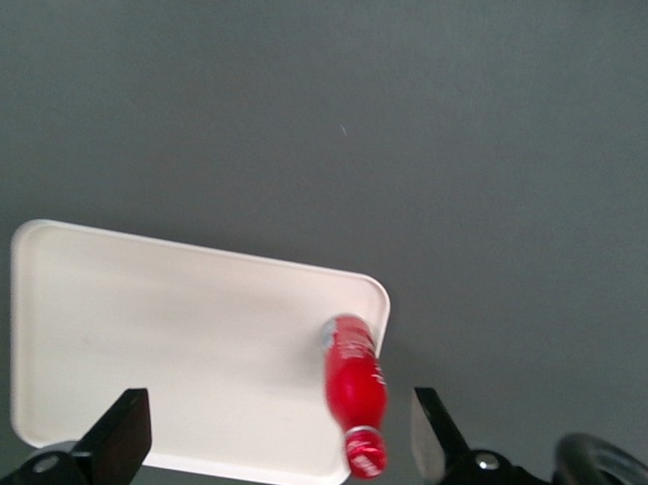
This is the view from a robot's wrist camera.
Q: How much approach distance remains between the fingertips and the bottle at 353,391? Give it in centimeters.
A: 17.6cm.
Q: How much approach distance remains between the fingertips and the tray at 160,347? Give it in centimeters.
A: 30.6cm.
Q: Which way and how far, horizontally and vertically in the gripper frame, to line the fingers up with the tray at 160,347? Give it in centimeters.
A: 14.4cm to the left, then 9.7cm down.
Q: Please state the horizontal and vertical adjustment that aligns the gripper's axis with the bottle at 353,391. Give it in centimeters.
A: 4.6cm to the right, then 8.3cm down.
